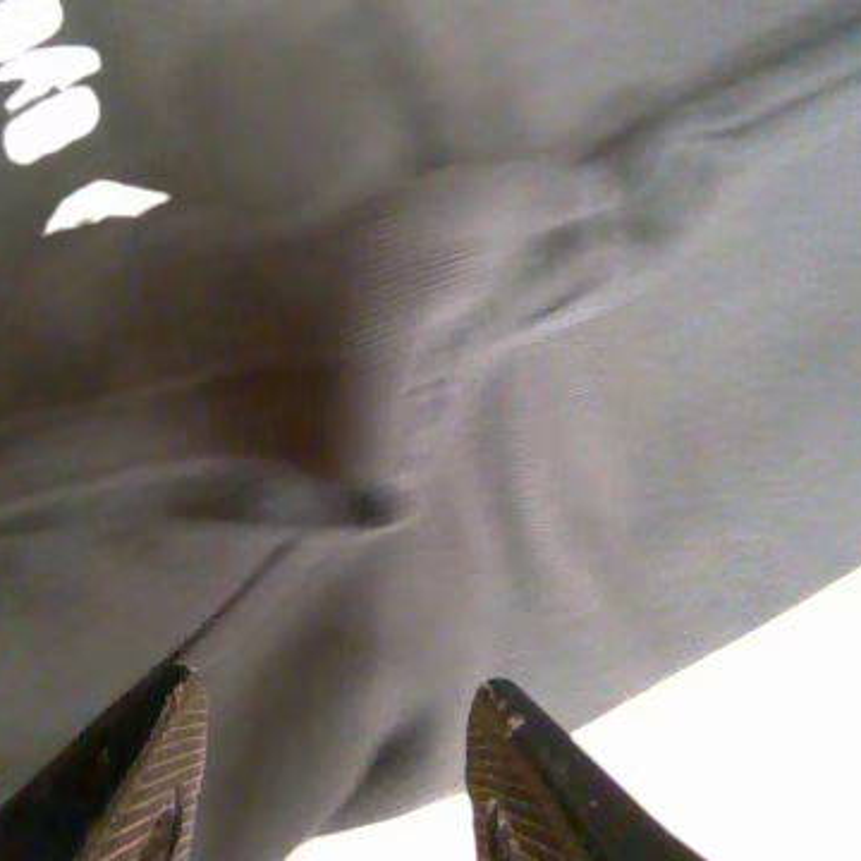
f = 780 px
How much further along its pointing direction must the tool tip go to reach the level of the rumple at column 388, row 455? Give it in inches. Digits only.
3
